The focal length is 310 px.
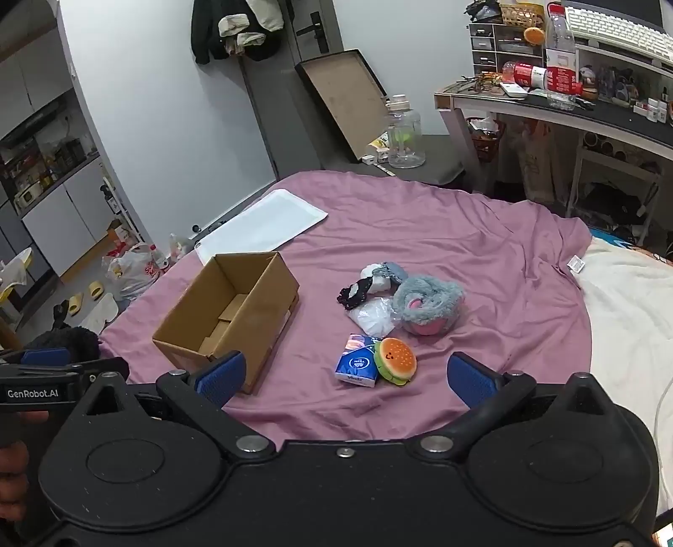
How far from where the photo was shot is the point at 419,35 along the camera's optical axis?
881 mm

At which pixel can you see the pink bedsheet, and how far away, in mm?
(484,236), 558 mm

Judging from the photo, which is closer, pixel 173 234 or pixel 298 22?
pixel 298 22

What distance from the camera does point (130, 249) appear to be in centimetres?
157.5

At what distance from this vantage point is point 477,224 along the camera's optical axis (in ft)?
1.906

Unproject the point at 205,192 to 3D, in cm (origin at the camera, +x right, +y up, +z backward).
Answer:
(-81.9, 49.7, -165.2)

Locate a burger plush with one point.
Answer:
(396, 360)

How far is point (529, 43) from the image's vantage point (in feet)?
1.888

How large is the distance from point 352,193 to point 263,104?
1.280m

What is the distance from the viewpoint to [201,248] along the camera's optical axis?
2.511 ft

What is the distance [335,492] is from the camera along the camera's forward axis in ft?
0.145

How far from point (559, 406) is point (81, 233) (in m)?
2.996

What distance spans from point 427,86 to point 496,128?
0.340 metres

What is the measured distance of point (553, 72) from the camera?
395 mm

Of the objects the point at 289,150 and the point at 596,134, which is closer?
the point at 596,134

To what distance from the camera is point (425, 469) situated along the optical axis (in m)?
0.049

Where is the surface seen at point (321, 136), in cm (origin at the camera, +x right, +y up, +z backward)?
(-8.2, 48.3, -99.6)

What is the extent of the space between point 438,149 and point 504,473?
1.096m

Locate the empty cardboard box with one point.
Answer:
(236, 312)

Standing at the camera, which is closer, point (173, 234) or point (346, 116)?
point (346, 116)
